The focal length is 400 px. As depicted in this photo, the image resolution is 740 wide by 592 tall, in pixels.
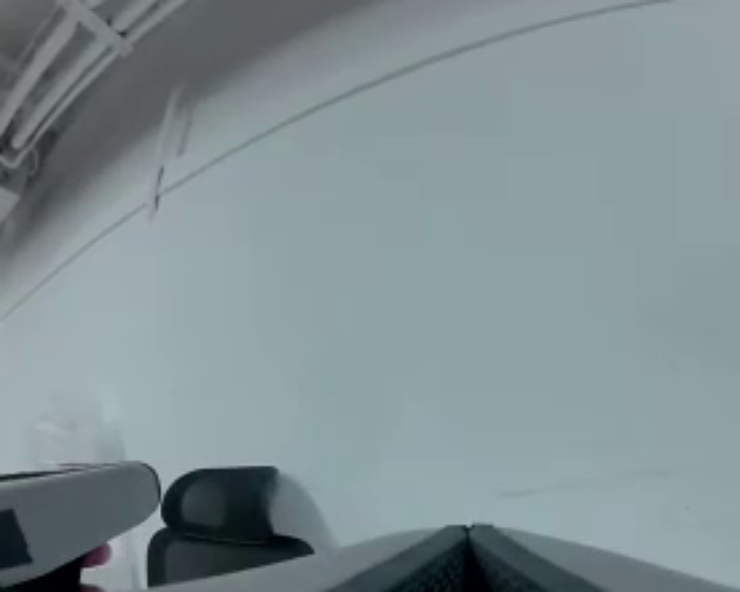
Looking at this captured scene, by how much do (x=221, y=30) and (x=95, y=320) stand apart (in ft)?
4.92

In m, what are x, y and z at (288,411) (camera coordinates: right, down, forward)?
(-0.202, 0.273, 0.966)

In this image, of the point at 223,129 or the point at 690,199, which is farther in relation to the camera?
the point at 223,129

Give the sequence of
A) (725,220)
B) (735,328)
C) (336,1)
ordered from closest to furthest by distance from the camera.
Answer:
(735,328)
(725,220)
(336,1)

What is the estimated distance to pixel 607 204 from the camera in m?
0.70

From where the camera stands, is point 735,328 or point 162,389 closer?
point 735,328

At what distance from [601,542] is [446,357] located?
0.45m

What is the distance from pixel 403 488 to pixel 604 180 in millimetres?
751

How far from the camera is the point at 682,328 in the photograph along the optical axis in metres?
0.57

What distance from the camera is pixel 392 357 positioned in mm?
856

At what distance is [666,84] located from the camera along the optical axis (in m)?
0.69

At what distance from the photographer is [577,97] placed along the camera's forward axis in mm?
799

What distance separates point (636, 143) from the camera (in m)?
0.70

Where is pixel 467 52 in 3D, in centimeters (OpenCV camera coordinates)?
(24.1, -67.4, 100.7)

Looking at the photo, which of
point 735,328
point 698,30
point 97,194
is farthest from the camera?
point 97,194

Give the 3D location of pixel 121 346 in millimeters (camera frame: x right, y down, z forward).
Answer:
(-944, 176, 1475)

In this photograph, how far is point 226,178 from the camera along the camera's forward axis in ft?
4.55

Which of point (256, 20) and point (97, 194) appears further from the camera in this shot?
point (97, 194)

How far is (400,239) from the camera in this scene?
931 mm

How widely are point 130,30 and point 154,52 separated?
0.87 meters

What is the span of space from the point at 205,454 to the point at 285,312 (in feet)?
1.53

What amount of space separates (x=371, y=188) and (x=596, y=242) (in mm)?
564

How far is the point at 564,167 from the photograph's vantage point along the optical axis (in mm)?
770
